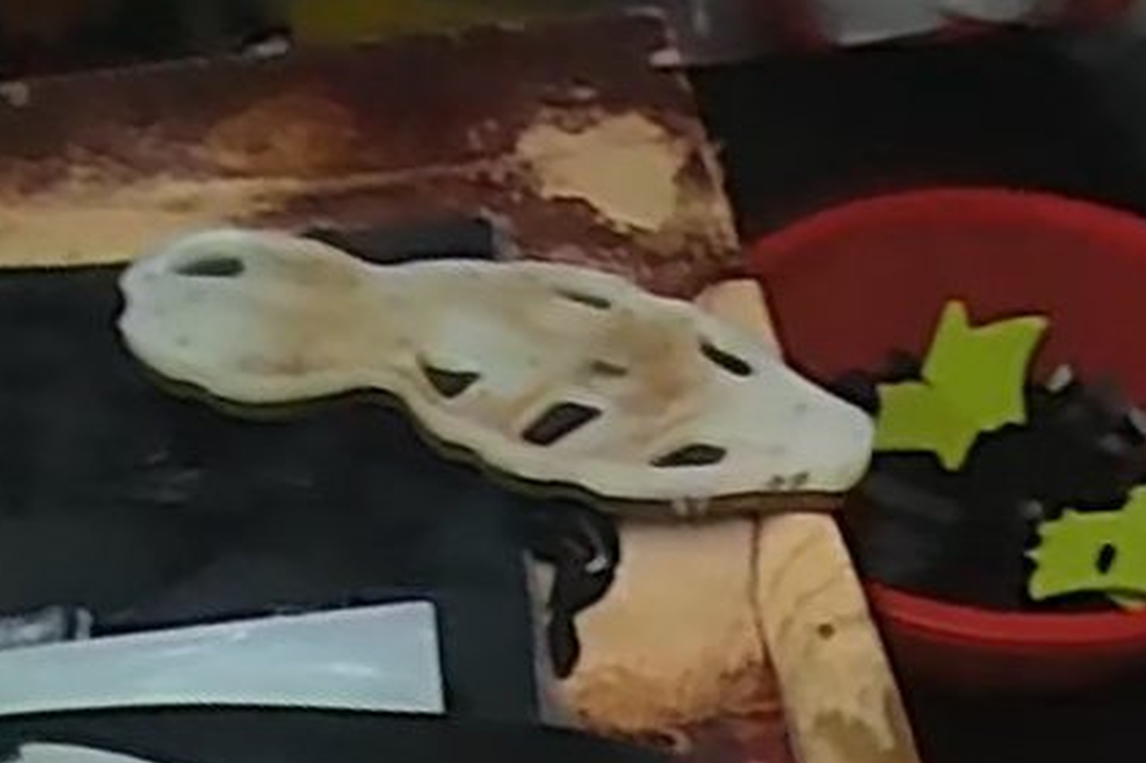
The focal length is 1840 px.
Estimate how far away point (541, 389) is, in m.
0.660
